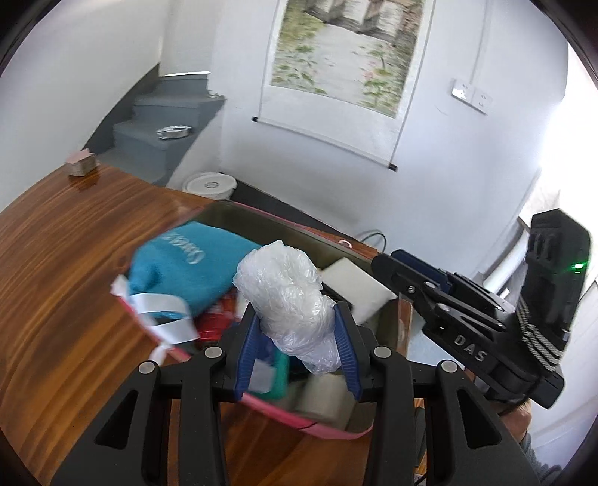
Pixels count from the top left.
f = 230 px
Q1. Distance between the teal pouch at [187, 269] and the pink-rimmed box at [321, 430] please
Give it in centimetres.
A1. Somewhere around 15.5 centimeters.

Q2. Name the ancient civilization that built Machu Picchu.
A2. The Inca

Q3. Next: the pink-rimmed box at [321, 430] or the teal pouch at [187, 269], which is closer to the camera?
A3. The pink-rimmed box sits closer.

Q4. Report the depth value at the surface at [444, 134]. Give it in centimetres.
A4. Approximately 70.9 centimeters.

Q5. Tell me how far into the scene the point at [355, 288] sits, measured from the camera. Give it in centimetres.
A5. About 21.4 centimeters.

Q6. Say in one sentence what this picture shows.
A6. A black gripper with blue finger pads holds a crumpled clear plastic bag over a box of assorted items on a wooden table.

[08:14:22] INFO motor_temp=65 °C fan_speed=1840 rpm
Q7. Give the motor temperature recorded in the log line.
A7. 65 °C

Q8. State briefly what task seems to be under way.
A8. A crumpled plastic bag is being picked from or placed into a box.

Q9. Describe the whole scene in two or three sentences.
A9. A black gripper with blue pads is above a pink-rimmed box on a glossy brown wooden table, with a crumpled plastic bag between its fingers. The box holds a teal pouch and other assorted items. Behind the table are white walls, a hanging picture, grey steps and a white lidded bucket.

